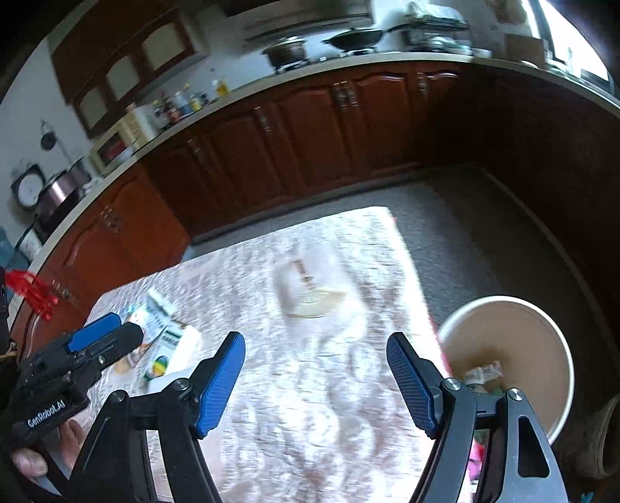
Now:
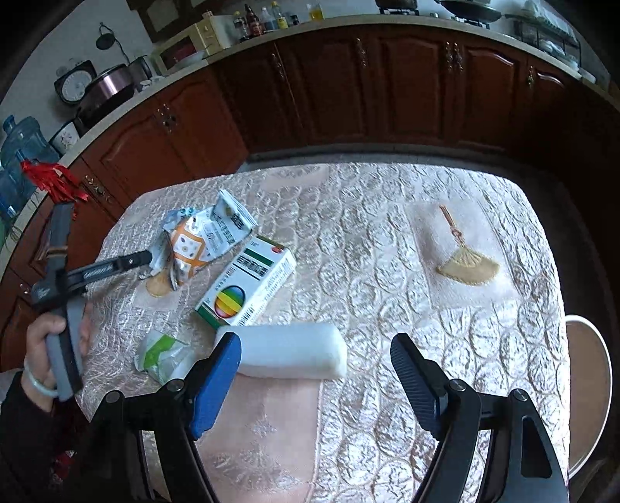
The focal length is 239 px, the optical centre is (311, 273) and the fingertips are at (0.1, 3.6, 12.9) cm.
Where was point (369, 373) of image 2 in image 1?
[244, 398]
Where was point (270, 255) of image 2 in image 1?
[178, 331]
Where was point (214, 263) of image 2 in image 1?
[153, 343]
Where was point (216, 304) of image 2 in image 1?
[153, 370]
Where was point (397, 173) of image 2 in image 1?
[267, 243]
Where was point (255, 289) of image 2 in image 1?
[171, 356]
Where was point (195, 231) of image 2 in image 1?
[138, 323]
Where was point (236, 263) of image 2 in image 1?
[161, 341]
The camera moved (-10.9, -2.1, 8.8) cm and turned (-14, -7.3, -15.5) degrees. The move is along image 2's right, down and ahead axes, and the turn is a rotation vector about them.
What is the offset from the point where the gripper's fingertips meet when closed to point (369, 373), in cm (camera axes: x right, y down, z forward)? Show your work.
Same point in image 1: (244, 398)
Lens distortion: too large to triangulate
Estimated depth ≈ 16.6 cm
Right of the camera ≈ 4.4 cm
Down from the camera ≈ 7.6 cm
Offset = (right, down, depth) - fingertips = (4.4, 7.6, 16.6) - (0.1, 3.6, 12.9) = (4.3, 4.0, 3.7) cm
Between the fingers? no
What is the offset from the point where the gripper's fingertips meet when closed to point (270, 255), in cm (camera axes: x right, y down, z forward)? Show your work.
Same point in image 1: (178, 331)
Lens distortion: too large to triangulate
Estimated depth ≈ 21.8 cm
Right of the camera = (x - centre x) · depth / focal length = (270 - 311) · 21.8 / 239 = -3.7 cm
Down from the camera = (y - centre y) · depth / focal length = (255 - 273) · 21.8 / 239 = -1.6 cm
Offset = (right, down, depth) - fingertips = (-3.7, -1.6, 21.8) - (0.1, 3.6, 12.9) = (-3.8, -5.2, 8.9) cm
Between the fingers? no
